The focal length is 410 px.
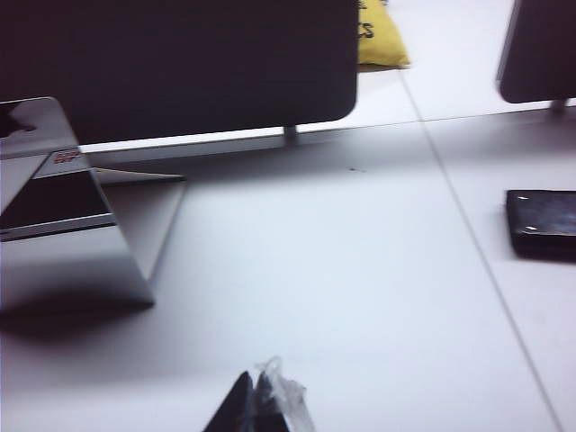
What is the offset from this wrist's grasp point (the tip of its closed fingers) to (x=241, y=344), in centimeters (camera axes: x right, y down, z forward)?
(-4.1, 8.7, 29.8)

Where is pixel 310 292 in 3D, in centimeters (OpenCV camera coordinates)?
(1.8, 8.2, 42.9)

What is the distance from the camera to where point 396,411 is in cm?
33.5

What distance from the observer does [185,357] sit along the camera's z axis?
0.390m

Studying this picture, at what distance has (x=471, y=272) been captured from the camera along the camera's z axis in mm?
427

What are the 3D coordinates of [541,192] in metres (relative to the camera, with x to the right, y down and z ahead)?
(0.280, -0.025, 0.465)

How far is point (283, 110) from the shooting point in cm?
60.5

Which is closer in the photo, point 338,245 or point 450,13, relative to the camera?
point 338,245

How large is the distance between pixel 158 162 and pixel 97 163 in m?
0.103

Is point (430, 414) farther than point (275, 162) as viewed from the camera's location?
No

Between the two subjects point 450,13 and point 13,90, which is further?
point 450,13

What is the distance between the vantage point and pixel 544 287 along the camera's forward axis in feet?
1.331

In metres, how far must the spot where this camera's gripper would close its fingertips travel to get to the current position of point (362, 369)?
0.294

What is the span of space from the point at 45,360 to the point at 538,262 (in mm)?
507

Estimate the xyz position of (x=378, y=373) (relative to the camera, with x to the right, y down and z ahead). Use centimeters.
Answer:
(7.5, 13.9, 36.0)

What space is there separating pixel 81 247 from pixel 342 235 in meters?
0.275

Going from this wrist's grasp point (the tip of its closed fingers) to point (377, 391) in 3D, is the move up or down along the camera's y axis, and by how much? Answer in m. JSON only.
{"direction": "down", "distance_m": 0.113}

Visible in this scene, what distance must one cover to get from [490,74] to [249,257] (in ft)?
1.847

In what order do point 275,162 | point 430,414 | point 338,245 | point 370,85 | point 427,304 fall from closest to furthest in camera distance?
point 430,414
point 427,304
point 338,245
point 275,162
point 370,85

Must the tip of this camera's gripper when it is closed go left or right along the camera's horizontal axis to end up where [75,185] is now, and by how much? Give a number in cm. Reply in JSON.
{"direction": "left", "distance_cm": 16.9}

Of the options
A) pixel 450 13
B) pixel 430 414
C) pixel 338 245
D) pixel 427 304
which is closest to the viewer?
pixel 430 414

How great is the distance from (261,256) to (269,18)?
295mm

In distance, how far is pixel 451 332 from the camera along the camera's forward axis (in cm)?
38.1

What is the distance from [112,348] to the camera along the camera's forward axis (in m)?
0.404

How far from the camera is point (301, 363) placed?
1.226 ft

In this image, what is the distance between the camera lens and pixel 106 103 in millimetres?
593

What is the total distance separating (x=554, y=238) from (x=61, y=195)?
1.537 ft
